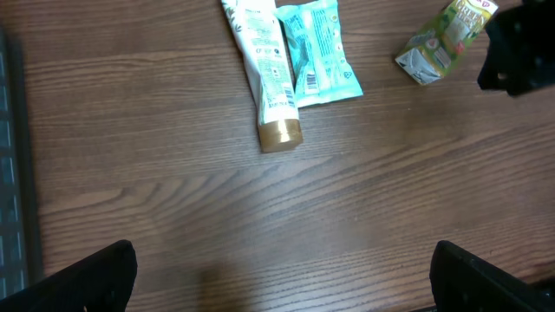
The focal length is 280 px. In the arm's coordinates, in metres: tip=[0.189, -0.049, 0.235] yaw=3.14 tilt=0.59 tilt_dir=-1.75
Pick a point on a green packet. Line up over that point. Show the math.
Green packet: pixel (328, 83)
Going straight down, the gripper lands at: (252, 208)
Offset right in the image ≈ 0.087 m
Offset up in the image ≈ 0.151 m
Image right, in the arm's axes = (cos(yaw), sin(yaw)) = (cos(3.14), sin(3.14)) = (-1.000, 0.002)
Image up, in the arm's axes = (-sin(yaw), cos(yaw)) = (-0.002, -1.000)
Move = offset right × image right + offset up × image up = 0.087 × (-1.000, 0.002) + 0.151 × (-0.002, -1.000) = (-0.087, -0.151) m
New position = tip + move = (0.189, -0.049) + (-0.087, -0.151) = (0.102, -0.200) m
Length of the move = √((-0.087)² + (-0.151)²) = 0.174 m
Already lined up (within 0.02 m)? 0.174 ≥ 0.02, so no
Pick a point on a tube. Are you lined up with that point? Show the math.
Tube: pixel (253, 21)
Going straight down, the gripper lands at: (252, 208)
Offset right in the image ≈ -0.005 m
Offset up in the image ≈ 0.219 m
Image right, in the arm's axes = (cos(yaw), sin(yaw)) = (cos(3.14), sin(3.14)) = (-1.000, 0.002)
Image up, in the arm's axes = (-sin(yaw), cos(yaw)) = (-0.002, -1.000)
Move = offset right × image right + offset up × image up = -0.005 × (-1.000, 0.002) + 0.219 × (-0.002, -1.000) = (0.005, -0.219) m
New position = tip + move = (0.189, -0.049) + (0.005, -0.219) = (0.194, -0.268) m
Length of the move = √(0.005² + (-0.219)²) = 0.219 m
Lined up (within 0.02 m)? 0.219 ≥ 0.02, so no
